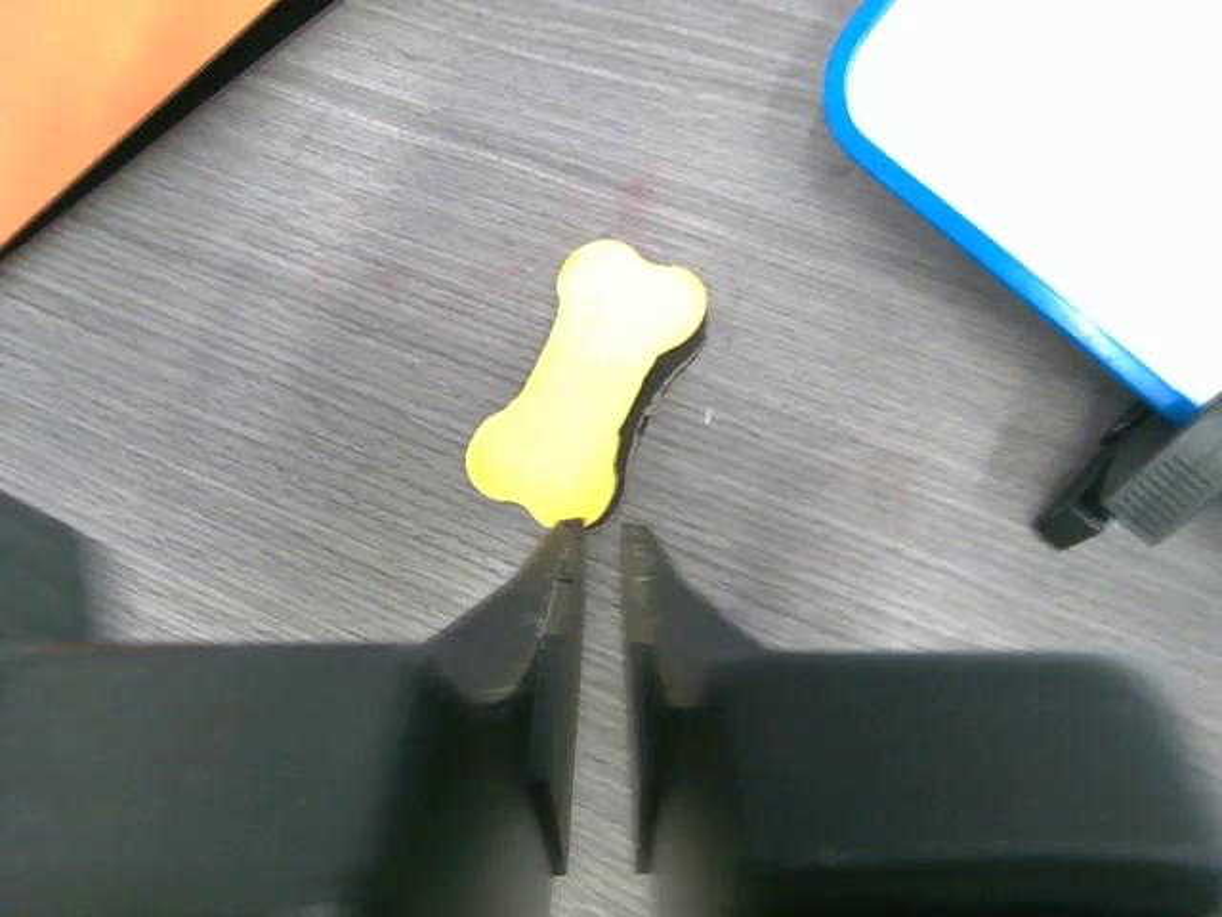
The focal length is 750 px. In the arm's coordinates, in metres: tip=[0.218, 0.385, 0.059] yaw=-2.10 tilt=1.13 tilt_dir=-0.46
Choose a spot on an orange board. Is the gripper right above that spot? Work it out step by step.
Orange board: pixel (90, 67)
Where the gripper would land: (625, 570)
Error right in the picture ≈ -0.165 m
Error up in the picture ≈ 0.153 m
Picture right, in the arm's axes = (cos(yaw), sin(yaw)) = (cos(-2.10), sin(-2.10)) = (-0.505, -0.863)
Picture up, in the arm's axes = (-sin(yaw), cos(yaw)) = (0.863, -0.505)
Move = error right * picture right + error up * picture up = -0.165 * (-0.505, -0.863) + 0.153 * (0.863, -0.505) = (0.215, 0.065) m
Goal = tip + move = (0.218, 0.385) + (0.215, 0.065) = (0.433, 0.450) m
Distance to move = sqrt(0.215^2 + 0.065^2) = 0.225 m
Lined up (within 0.02 m)? 0.225 >= 0.02, so no
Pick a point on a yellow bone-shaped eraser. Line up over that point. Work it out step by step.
Yellow bone-shaped eraser: pixel (545, 457)
Where the gripper would land: (625, 570)
Error right in the picture ≈ -0.017 m
Error up in the picture ≈ 0.025 m
Picture right, in the arm's axes = (cos(yaw), sin(yaw)) = (cos(-2.10), sin(-2.10)) = (-0.505, -0.863)
Picture up, in the arm's axes = (-sin(yaw), cos(yaw)) = (0.863, -0.505)
Move = error right * picture right + error up * picture up = -0.017 * (-0.505, -0.863) + 0.025 * (0.863, -0.505) = (0.030, 0.002) m
Goal = tip + move = (0.218, 0.385) + (0.030, 0.002) = (0.248, 0.387) m
Distance to move = sqrt(0.030^2 + 0.002^2) = 0.030 m
Lined up to begin with (within 0.02 m)? 0.030 >= 0.02, so no
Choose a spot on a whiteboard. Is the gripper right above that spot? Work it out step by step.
Whiteboard: pixel (1051, 128)
Where the gripper would land: (625, 570)
Error right in the picture ≈ 0.093 m
Error up in the picture ≈ 0.083 m
Picture right, in the arm's axes = (cos(yaw), sin(yaw)) = (cos(-2.10), sin(-2.10)) = (-0.505, -0.863)
Picture up, in the arm's axes = (-sin(yaw), cos(yaw)) = (0.863, -0.505)
Move = error right * picture right + error up * picture up = 0.093 * (-0.505, -0.863) + 0.083 * (0.863, -0.505) = (0.025, -0.122) m
Goal = tip + move = (0.218, 0.385) + (0.025, -0.122) = (0.243, 0.263) m
Distance to move = sqrt(0.025^2 + (-0.122)^2) = 0.125 m
Lined up (within 0.02 m)? 0.125 >= 0.02, so no
